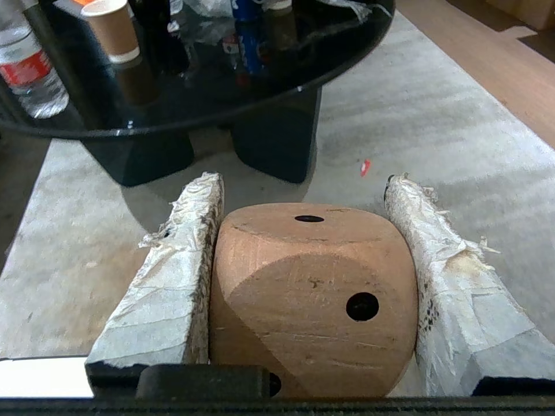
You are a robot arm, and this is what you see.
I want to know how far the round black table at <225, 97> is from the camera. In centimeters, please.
58.2 centimeters

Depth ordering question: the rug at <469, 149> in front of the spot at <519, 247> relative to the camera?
no

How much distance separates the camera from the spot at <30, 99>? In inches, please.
22.4 inches

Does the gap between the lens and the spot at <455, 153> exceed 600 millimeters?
yes

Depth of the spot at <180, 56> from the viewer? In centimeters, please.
70.0 centimeters

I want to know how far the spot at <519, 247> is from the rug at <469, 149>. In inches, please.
13.6 inches

